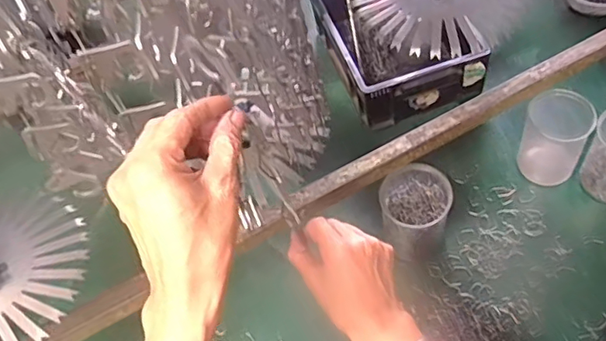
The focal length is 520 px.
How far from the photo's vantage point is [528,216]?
824 millimetres

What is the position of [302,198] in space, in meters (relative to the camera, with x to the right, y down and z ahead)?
(0.003, 0.039, 0.728)

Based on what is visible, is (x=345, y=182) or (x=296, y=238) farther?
(x=345, y=182)

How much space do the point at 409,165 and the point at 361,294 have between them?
1.226ft

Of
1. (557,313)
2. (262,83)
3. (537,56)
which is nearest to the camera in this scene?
(262,83)

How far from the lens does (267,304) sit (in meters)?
0.810

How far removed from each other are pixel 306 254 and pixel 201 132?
0.515ft

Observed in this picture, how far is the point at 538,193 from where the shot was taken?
2.776ft

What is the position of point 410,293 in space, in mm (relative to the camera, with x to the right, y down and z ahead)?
(165, 187, 774)

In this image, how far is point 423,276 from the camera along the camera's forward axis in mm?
792

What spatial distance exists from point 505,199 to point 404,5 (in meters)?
0.433

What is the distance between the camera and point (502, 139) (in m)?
0.922

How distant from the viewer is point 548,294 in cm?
74.0

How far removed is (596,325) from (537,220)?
0.188 m

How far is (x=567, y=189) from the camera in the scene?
84.1 cm

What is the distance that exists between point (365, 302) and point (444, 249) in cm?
43.5

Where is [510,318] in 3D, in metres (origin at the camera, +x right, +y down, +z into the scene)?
(0.308, 0.220, 0.730)

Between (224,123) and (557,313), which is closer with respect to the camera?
(224,123)

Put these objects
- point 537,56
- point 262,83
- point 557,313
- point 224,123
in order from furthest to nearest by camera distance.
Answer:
point 537,56, point 557,313, point 262,83, point 224,123

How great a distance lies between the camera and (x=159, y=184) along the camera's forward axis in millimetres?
298

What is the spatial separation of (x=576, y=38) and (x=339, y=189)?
0.719 m

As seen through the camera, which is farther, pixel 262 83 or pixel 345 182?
pixel 345 182

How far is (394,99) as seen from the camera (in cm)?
93.1
